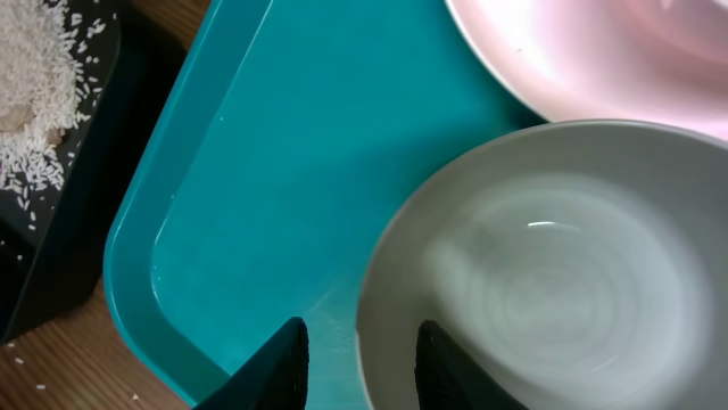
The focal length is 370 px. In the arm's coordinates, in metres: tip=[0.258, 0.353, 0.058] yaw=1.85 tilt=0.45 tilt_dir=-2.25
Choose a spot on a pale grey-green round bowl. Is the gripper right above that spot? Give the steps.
Pale grey-green round bowl: at (546, 273)
Going straight down, the gripper lands at: (383, 303)
Gap right in the image ≈ 0.054 m
Gap up in the image ≈ 0.008 m
Image right, in the arm's axes = (cos(yaw), sin(yaw)) = (cos(1.85), sin(1.85)) = (-0.276, 0.961)
Image up, in the arm's axes = (-sin(yaw), cos(yaw)) = (-0.961, -0.276)
Move = gap right × image right + gap up × image up = 0.054 × (-0.276, 0.961) + 0.008 × (-0.961, -0.276) = (-0.023, 0.050) m
New position = tip + move = (0.258, 0.353) + (-0.023, 0.050) = (0.235, 0.403) m
Length of the move = √((-0.023)² + 0.050²) = 0.055 m
Lined up (within 0.02 m)? 0.055 ≥ 0.02, so no
